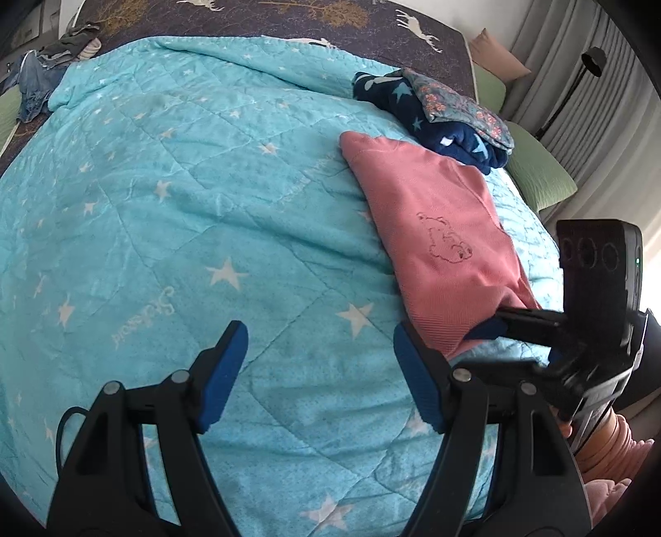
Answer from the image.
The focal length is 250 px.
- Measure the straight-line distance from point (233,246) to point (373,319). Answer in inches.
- 4.4 inches.
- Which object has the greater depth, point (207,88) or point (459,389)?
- Point (207,88).
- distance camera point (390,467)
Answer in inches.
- 4.3 inches.
